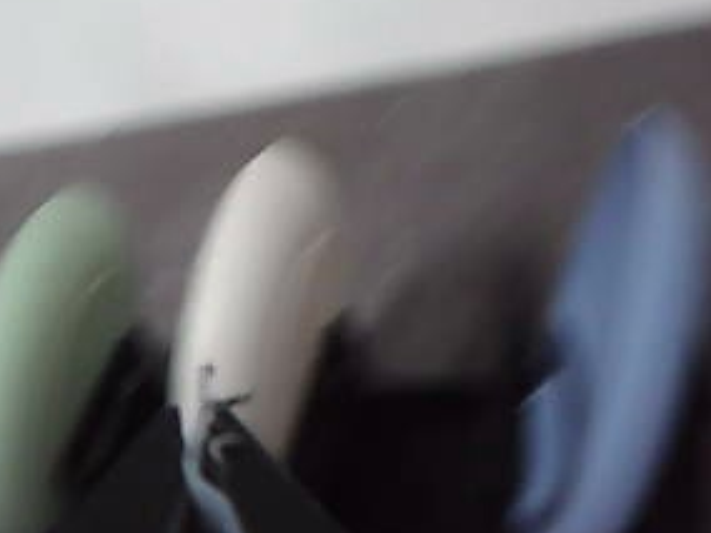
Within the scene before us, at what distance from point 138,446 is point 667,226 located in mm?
308

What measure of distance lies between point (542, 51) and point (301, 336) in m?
0.405

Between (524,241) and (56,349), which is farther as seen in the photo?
(524,241)

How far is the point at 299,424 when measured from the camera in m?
0.530

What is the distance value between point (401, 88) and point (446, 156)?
108mm

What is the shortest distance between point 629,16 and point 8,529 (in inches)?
21.24

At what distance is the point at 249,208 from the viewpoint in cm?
46.8

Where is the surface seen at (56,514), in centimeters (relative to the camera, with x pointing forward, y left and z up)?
(57.4, 15.4, -12.9)

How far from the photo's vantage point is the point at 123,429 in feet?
2.049

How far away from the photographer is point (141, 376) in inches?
25.06

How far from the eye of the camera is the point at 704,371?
56.8 centimetres

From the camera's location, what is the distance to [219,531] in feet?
0.340

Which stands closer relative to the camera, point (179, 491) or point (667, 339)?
point (179, 491)

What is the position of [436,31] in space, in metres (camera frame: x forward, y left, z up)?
(0.852, -0.060, 0.176)

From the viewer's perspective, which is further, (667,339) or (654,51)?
(654,51)

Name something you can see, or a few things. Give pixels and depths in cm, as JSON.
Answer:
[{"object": "green plate", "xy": [36, 359], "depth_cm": 52.3}]

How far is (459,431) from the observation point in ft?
1.920

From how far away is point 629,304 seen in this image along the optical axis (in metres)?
0.384
